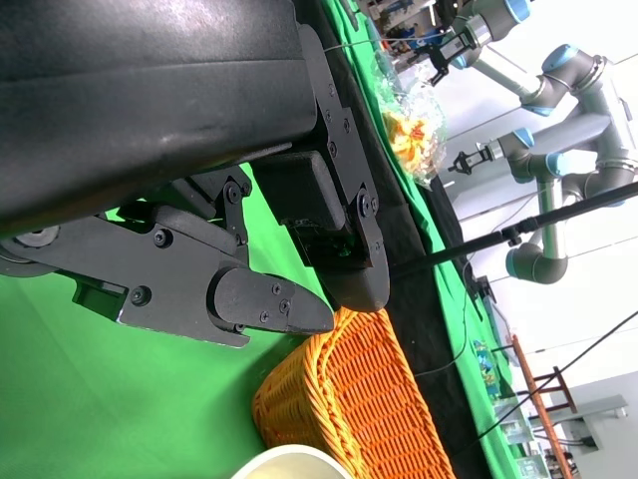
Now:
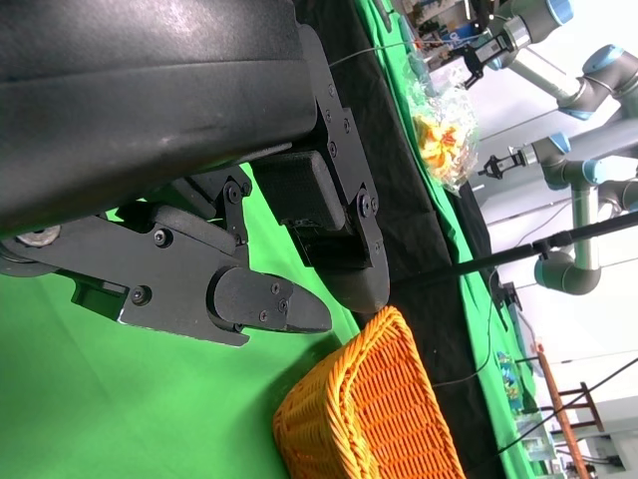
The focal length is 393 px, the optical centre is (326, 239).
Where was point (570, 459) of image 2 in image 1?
[548, 445]
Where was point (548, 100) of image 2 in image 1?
[511, 98]
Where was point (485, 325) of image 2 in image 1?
[461, 315]
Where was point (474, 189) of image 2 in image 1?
[445, 185]
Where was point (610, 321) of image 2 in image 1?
[579, 309]
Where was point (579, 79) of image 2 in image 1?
[539, 77]
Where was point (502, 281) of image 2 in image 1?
[476, 275]
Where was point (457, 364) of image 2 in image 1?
[435, 354]
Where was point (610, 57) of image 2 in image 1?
[566, 56]
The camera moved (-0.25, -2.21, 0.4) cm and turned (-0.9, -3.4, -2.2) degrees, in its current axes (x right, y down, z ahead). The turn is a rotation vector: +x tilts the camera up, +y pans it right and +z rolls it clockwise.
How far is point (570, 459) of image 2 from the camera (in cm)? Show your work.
Same point in image 1: (548, 445)
Lens distortion: small
Without the rotation = (548, 445) rotated by (0.9, 3.4, 2.2) degrees = (569, 453)
Parallax in y = 453 − 459 = -6 px, too small to triangulate
Depth by eye ≈ 102.9 cm
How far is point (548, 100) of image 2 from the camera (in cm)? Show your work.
Same point in image 1: (511, 98)
Lens distortion: small
Without the rotation = (511, 98) rotated by (0.9, 3.4, 2.2) degrees = (547, 94)
Parallax in y = 94 − 100 = -6 px, too small to triangulate
Depth by eye ≈ 153.2 cm
